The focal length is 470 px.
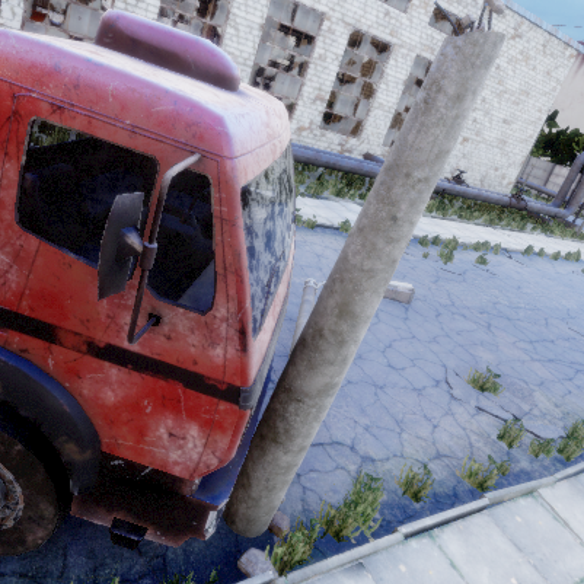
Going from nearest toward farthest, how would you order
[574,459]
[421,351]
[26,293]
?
[26,293] → [574,459] → [421,351]

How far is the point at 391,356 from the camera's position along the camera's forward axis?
8556 mm

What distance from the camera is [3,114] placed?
2.28m

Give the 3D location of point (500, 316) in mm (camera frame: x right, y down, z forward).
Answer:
(5364, 563, 12200)

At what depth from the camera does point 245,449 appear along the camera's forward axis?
145 inches

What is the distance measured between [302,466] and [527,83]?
31.5 metres

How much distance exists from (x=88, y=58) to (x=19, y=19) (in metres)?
17.8

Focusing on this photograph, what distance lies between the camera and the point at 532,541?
5.81 metres

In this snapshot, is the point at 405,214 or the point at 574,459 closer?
the point at 405,214

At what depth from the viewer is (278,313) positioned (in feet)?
12.1

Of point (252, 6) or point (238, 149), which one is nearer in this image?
point (238, 149)

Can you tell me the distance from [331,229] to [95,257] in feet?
38.0

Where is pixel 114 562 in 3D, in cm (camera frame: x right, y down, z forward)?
(-145, 217, 409)

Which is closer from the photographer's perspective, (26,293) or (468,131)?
(26,293)

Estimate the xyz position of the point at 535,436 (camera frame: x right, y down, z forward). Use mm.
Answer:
(3851, 2223, 7740)

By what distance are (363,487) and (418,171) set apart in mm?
3556

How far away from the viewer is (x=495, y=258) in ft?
58.4

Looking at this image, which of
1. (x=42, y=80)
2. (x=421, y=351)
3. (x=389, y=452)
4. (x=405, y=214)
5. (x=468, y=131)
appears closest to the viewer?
(x=42, y=80)

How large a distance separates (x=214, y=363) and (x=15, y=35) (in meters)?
2.02

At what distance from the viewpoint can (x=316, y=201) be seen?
16930 mm

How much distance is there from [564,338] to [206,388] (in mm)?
12082

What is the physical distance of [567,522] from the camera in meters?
6.21

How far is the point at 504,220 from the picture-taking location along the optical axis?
1030 inches
